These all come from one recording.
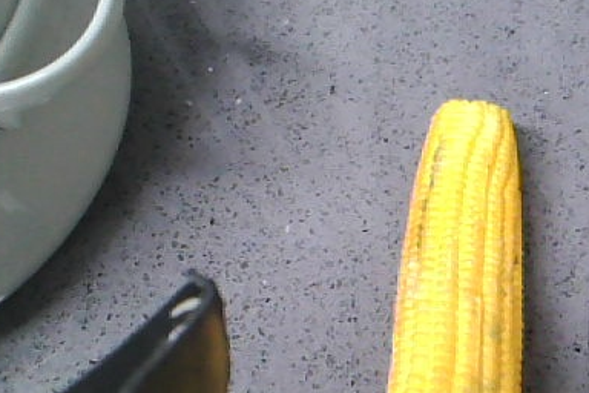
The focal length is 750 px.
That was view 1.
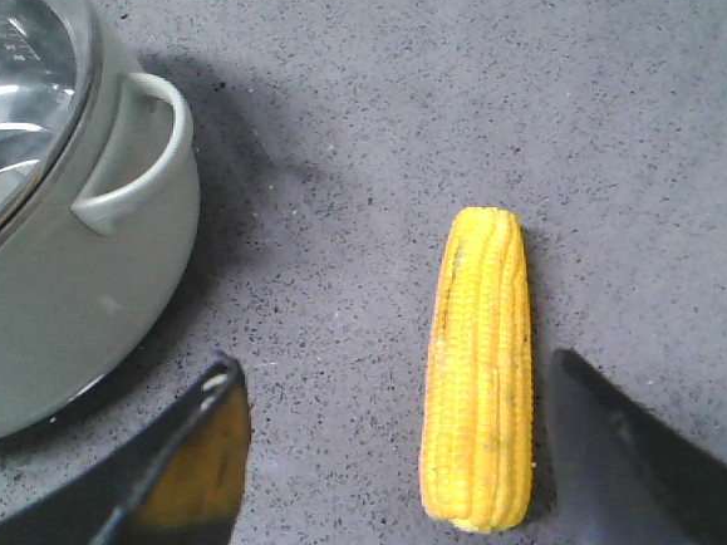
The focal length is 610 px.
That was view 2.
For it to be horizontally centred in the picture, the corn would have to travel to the left.
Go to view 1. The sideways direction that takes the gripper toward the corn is right.
